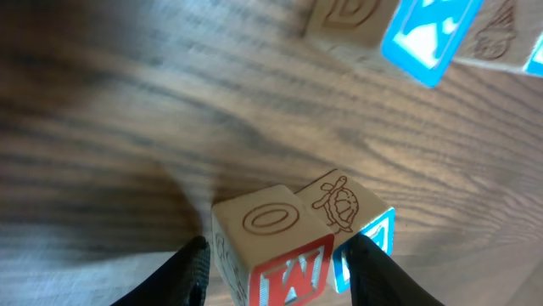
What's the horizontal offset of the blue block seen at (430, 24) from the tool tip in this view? 0.040 m right or so.
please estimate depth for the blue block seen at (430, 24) It's about 0.068 m away.
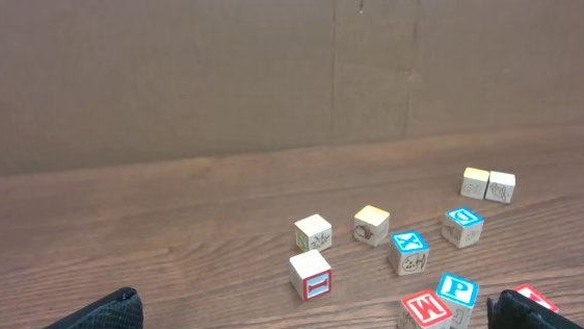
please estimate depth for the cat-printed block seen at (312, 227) It's about 0.358 m away.
